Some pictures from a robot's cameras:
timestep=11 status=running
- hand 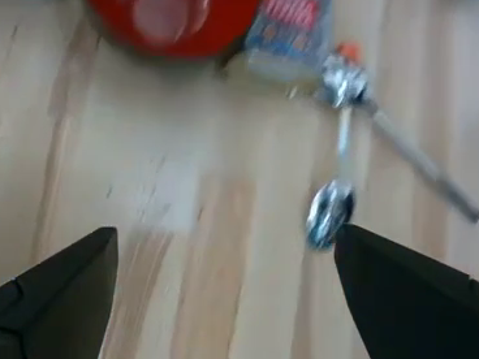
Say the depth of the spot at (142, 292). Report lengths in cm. approximately 27.8cm
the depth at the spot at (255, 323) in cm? approximately 30.2cm
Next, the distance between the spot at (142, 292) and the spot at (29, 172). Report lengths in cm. approximately 10.9cm
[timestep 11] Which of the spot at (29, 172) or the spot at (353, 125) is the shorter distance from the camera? the spot at (29, 172)
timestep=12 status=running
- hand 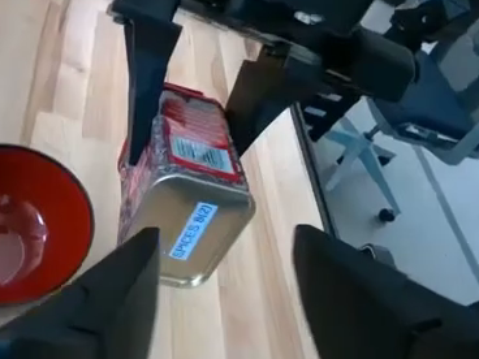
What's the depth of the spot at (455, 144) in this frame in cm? approximately 168.4cm
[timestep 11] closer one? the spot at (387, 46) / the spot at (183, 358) the spot at (183, 358)
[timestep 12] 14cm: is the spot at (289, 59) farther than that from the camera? yes
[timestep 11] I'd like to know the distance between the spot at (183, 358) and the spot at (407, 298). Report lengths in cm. approximately 23.4cm
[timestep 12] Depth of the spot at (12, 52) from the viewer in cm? approximately 40.6cm
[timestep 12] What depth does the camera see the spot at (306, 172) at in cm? approximately 52.9cm
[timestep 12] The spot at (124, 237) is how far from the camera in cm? approximately 18.8cm
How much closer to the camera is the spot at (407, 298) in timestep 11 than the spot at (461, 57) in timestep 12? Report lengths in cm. 180.9cm
